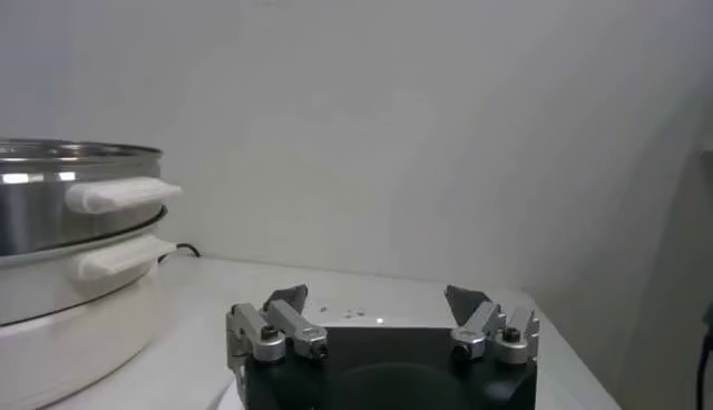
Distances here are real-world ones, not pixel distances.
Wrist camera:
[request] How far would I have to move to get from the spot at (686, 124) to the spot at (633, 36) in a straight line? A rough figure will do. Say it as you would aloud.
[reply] sixteen centimetres
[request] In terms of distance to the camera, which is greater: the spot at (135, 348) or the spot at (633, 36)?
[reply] the spot at (633, 36)
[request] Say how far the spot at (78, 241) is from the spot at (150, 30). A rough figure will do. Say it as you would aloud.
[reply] fifty-one centimetres
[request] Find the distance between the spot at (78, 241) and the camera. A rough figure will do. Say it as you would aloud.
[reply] thirty-one centimetres
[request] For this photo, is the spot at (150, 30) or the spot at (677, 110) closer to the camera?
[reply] the spot at (677, 110)
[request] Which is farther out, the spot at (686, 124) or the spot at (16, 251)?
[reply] the spot at (686, 124)
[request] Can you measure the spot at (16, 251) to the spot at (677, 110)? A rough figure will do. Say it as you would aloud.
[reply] eighty-two centimetres
